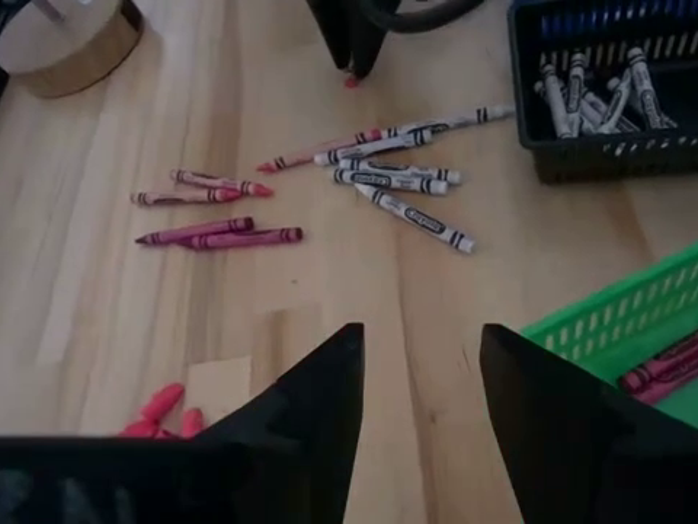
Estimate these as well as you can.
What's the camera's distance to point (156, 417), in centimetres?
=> About 27.4 cm from the camera.
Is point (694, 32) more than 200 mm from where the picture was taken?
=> Yes
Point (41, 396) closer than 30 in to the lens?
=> Yes
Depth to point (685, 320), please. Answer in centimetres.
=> Somewhere near 21.6 cm.
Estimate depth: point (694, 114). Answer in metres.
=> That's 0.265 m.
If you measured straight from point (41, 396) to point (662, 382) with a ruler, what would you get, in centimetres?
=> My estimate is 35.7 cm.
